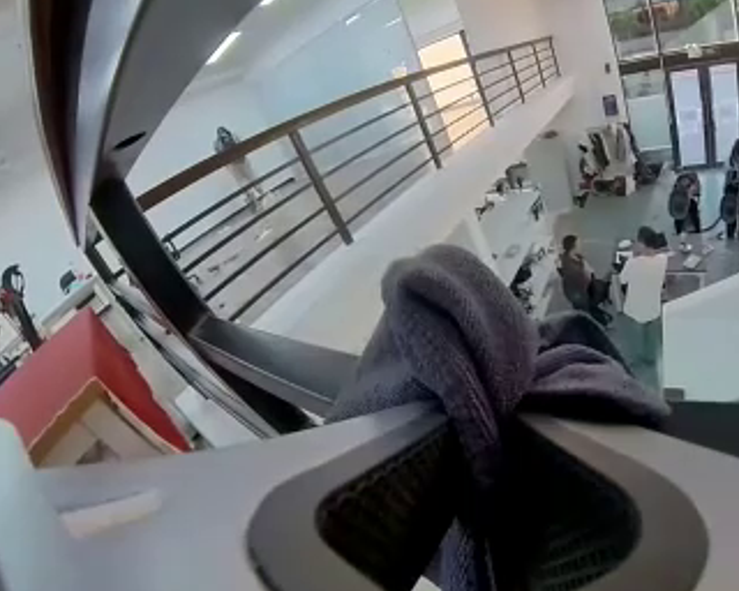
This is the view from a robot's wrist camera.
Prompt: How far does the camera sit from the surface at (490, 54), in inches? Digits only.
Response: 135.7

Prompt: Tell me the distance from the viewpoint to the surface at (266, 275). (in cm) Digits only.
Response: 198.9

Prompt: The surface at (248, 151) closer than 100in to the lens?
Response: Yes

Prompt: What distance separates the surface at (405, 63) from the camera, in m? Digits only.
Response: 4.535

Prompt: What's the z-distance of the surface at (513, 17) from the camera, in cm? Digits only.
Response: 425.4

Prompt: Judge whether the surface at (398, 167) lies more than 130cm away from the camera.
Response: Yes

